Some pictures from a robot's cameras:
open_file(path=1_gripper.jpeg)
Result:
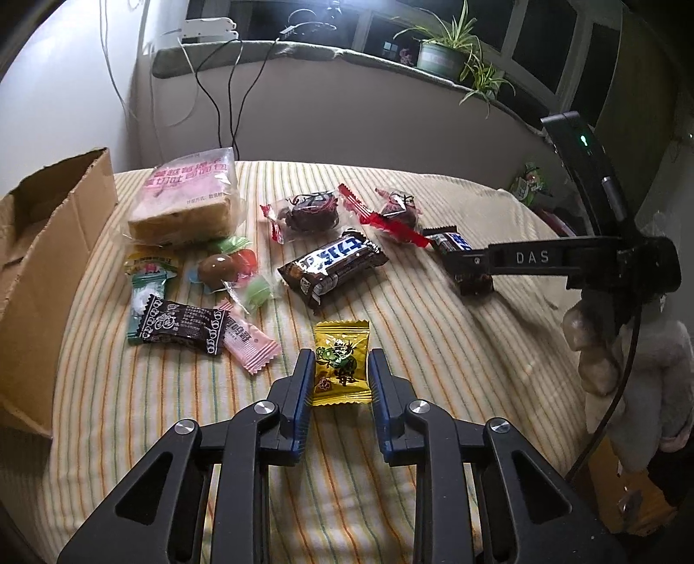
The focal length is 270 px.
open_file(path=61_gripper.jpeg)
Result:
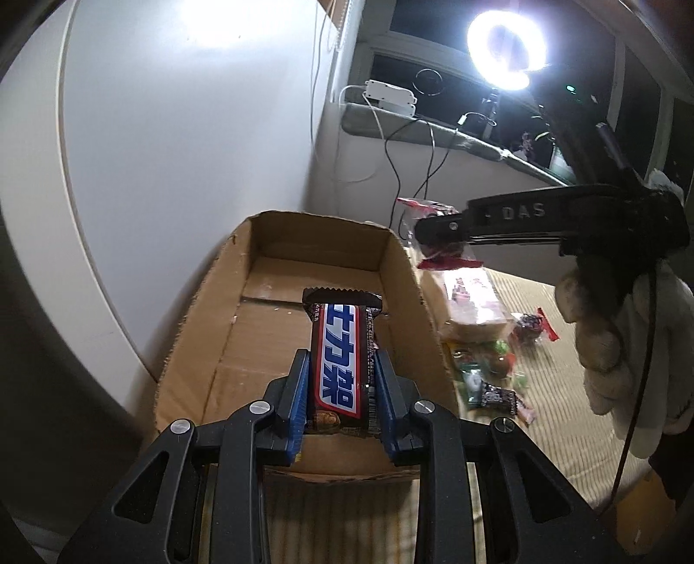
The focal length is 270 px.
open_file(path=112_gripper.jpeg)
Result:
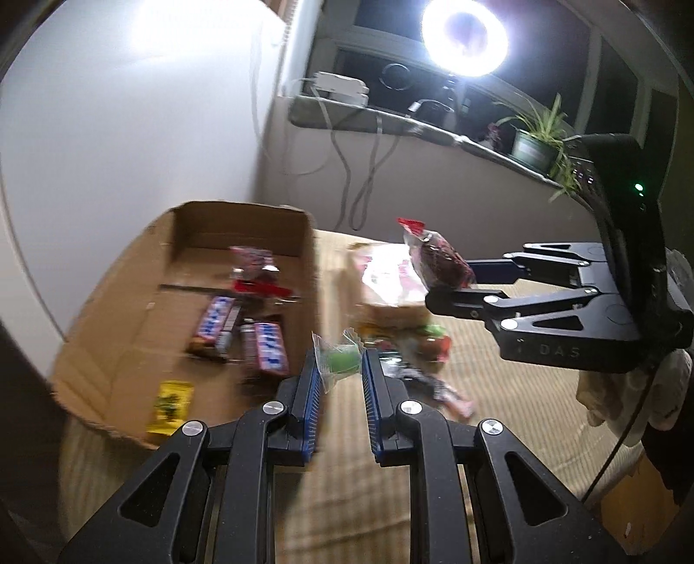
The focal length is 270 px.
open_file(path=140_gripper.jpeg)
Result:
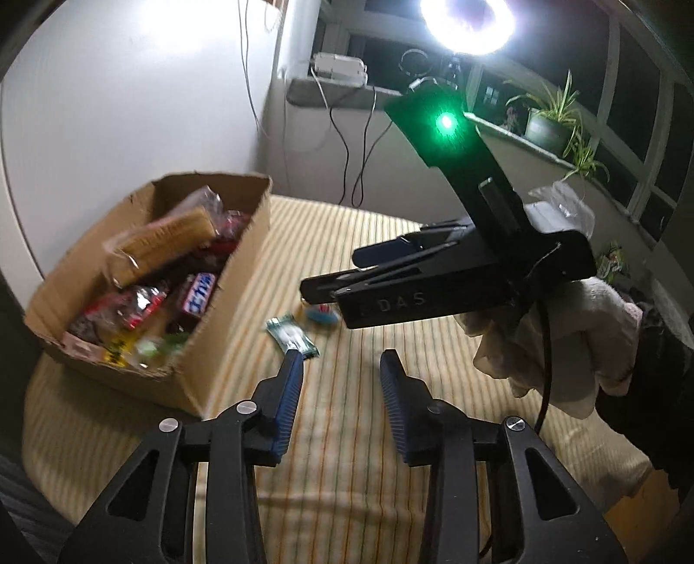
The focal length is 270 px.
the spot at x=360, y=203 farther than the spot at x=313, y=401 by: 531 mm.
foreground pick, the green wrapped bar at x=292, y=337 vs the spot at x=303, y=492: The spot at x=303, y=492.
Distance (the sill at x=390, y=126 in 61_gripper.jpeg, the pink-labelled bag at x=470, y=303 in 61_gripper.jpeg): 494 mm.
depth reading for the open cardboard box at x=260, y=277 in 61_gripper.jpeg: 285 mm.
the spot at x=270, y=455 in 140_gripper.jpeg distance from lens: 63 mm.
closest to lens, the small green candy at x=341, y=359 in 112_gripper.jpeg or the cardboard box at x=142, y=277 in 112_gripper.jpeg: The small green candy.
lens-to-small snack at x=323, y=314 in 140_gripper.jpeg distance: 212 mm.
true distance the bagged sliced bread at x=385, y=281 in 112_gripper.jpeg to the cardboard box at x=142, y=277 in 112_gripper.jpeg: 243 mm.
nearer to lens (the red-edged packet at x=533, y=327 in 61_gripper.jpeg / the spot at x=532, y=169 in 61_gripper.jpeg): The red-edged packet at x=533, y=327 in 61_gripper.jpeg.
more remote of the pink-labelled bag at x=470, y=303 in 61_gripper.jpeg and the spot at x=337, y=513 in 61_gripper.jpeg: The pink-labelled bag at x=470, y=303 in 61_gripper.jpeg.
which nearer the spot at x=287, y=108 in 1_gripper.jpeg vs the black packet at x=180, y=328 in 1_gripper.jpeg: The black packet at x=180, y=328 in 1_gripper.jpeg.
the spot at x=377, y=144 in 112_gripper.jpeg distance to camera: 579 mm.
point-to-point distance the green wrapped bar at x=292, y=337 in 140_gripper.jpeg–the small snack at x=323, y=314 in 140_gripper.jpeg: 32 mm.
